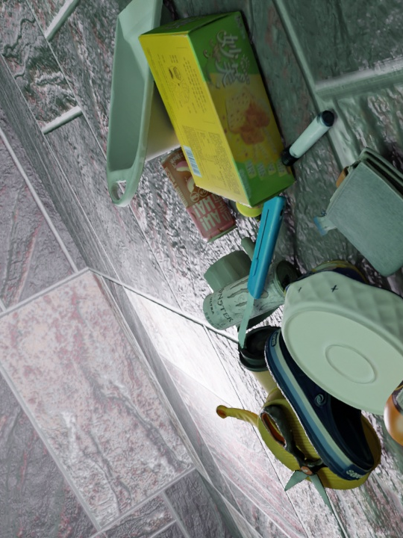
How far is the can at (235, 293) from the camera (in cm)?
96.6
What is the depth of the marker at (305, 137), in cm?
72.8
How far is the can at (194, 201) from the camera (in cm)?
104.7
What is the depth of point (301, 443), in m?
1.074
